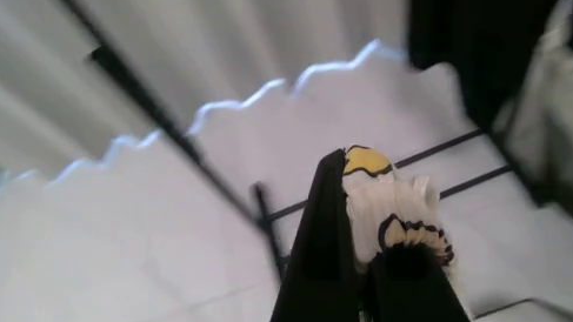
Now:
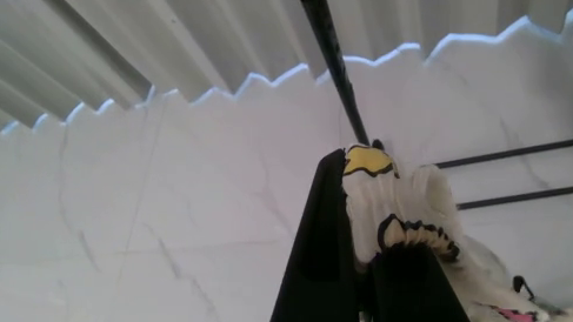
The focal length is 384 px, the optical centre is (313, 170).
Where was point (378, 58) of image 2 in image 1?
[246, 99]
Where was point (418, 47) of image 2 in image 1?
[283, 83]
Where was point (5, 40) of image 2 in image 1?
out of view
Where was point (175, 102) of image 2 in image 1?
[33, 184]
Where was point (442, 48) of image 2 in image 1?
[307, 81]
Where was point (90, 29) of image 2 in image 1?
out of view
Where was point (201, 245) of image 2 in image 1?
out of view
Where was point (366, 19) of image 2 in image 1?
[223, 65]
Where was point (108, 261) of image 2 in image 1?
out of view
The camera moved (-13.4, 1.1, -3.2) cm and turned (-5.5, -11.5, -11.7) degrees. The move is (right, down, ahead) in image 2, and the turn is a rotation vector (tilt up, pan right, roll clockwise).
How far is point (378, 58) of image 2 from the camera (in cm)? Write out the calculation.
Match in image 1: (246, 99)
Lens distortion: small
Without the rotation = (246, 99) rotated by (5.5, 11.5, 11.7) degrees = (342, 57)
Shift in x = 342 - 378 = -36 px
Pixels from centre = 342 - 313 = 29 px
Depth = (focal length · move right - pixels from centre · move ahead) / shift = (384 · (-13.4) - 29 · (-3.2)) / (-36) = (-5145.6 - (-92.8)) / (-36) = -5052.8 / (-36) = 140.4 cm
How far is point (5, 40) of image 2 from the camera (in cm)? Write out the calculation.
Match in image 1: out of view, so can't triangulate
Depth by eye ≈ 140.3 cm
